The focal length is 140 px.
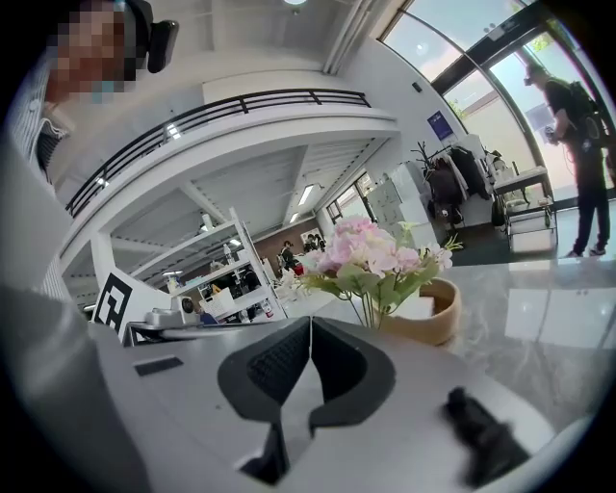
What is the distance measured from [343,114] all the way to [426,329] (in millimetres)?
2774

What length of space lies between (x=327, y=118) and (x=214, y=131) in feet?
5.291

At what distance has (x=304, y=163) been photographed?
2.557 metres

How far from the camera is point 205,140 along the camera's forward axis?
4.306 feet

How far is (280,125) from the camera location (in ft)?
5.282

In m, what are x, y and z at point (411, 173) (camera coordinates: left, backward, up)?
(-1.889, -2.252, 1.331)

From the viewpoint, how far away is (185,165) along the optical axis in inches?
50.02

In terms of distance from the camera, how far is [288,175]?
3125 millimetres

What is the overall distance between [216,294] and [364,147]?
4.216 m

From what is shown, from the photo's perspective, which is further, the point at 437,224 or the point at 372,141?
the point at 372,141

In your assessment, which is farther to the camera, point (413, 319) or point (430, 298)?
point (430, 298)

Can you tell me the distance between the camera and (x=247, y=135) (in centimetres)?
148.8

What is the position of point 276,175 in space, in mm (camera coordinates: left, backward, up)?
(731, -2917, 1486)

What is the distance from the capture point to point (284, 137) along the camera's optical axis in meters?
1.616

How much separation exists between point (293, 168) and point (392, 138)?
2289 millimetres

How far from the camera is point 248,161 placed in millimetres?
2096

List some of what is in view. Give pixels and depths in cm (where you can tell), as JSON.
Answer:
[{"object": "wooden bowl", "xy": [440, 310]}, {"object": "flowers", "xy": [371, 252], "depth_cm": 12.1}]

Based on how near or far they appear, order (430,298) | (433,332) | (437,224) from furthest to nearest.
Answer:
(437,224)
(430,298)
(433,332)
